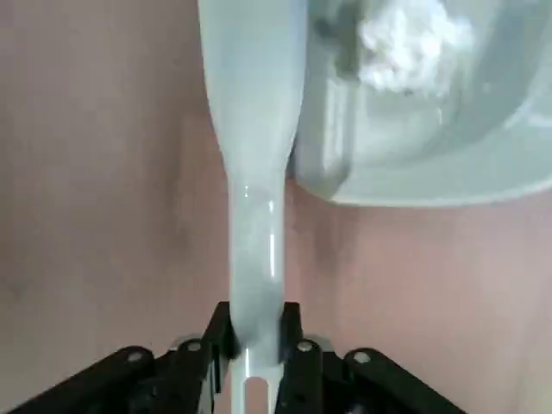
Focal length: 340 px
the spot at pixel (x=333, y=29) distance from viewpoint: 17 centimeters
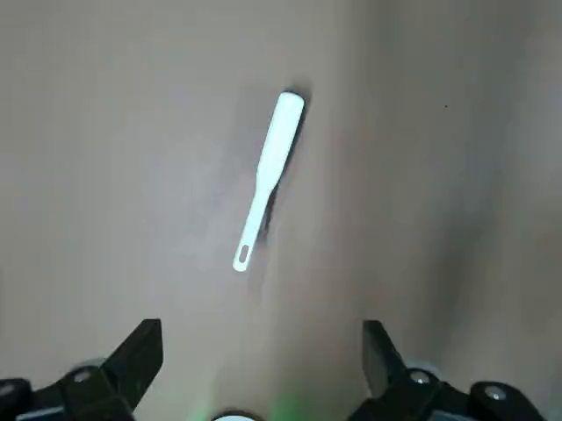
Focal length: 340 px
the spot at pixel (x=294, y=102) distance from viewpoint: 49 centimeters
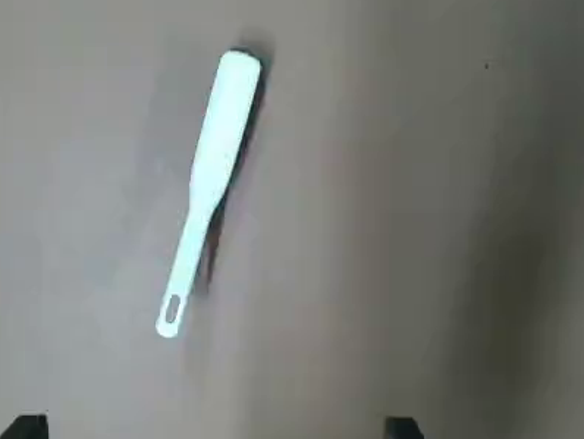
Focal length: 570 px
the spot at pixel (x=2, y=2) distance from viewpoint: 55 centimeters
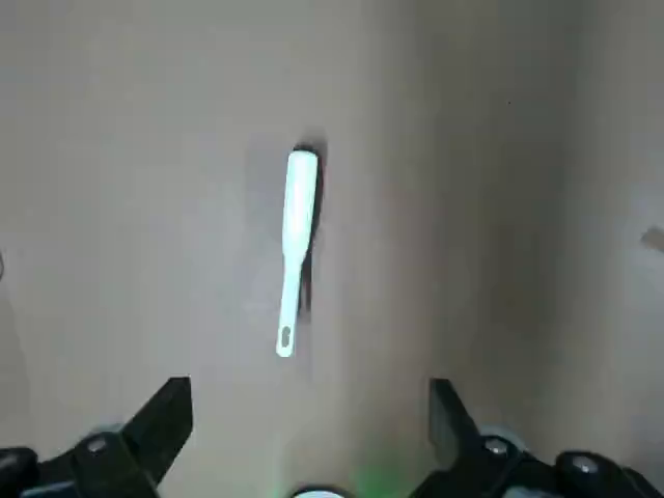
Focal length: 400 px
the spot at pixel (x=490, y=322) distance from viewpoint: 63 centimeters
